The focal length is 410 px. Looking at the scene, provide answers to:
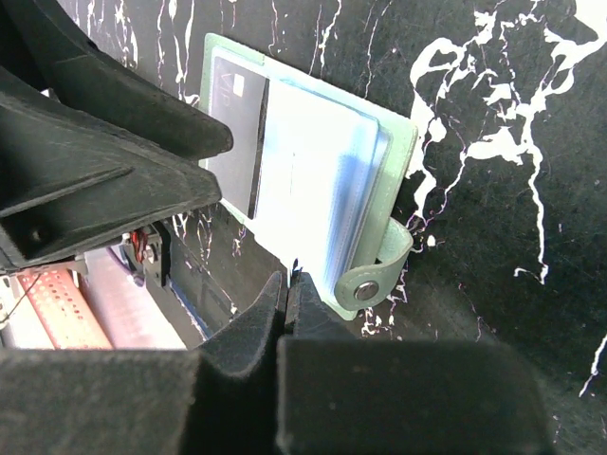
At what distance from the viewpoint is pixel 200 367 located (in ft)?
0.125

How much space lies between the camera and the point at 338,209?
0.622ft

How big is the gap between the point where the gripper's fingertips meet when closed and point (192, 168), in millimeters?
60

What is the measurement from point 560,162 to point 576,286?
39 millimetres

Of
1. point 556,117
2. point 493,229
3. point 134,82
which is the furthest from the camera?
point 134,82

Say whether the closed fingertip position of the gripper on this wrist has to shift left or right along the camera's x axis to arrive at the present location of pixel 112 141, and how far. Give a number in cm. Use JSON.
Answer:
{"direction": "left", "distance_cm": 6.6}

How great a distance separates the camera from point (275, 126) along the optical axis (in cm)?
21.5

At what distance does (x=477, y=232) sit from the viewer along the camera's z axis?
14.8cm

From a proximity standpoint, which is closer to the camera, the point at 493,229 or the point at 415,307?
the point at 493,229

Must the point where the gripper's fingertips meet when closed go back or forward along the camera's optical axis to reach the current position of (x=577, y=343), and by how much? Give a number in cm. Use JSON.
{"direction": "back", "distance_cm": 2.0}

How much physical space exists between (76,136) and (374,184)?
11.6 cm

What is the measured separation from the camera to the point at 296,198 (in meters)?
0.215

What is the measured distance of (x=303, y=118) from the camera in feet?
0.648

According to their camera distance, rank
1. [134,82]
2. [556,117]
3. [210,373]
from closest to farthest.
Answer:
[210,373], [556,117], [134,82]

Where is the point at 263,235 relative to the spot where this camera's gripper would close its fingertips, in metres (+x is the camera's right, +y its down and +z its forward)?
(-0.019, -0.014, 0.100)

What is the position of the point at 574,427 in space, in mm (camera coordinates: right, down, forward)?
(92, 68, 135)

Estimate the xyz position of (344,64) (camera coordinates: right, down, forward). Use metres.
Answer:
(0.018, -0.071, 0.179)

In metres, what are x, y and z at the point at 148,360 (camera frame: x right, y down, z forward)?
(-0.012, 0.011, 0.033)

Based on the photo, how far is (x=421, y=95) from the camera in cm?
15.3

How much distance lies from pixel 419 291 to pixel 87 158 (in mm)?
142

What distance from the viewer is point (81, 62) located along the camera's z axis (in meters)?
0.192

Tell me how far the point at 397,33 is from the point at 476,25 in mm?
32

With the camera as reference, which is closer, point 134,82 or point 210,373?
point 210,373

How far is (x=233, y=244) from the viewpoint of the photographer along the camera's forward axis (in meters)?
0.293

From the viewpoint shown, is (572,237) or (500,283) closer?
(572,237)

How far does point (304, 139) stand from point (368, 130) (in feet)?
0.132

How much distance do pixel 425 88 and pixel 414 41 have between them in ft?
0.058
